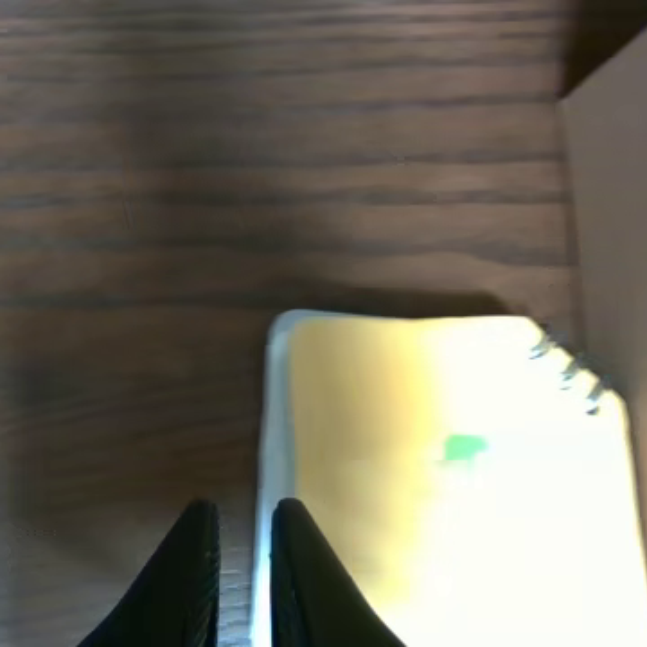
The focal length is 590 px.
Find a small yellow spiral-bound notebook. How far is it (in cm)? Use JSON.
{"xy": [446, 432], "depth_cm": 13.1}
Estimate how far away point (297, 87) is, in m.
0.156
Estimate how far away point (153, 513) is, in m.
0.134
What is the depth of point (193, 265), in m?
0.145
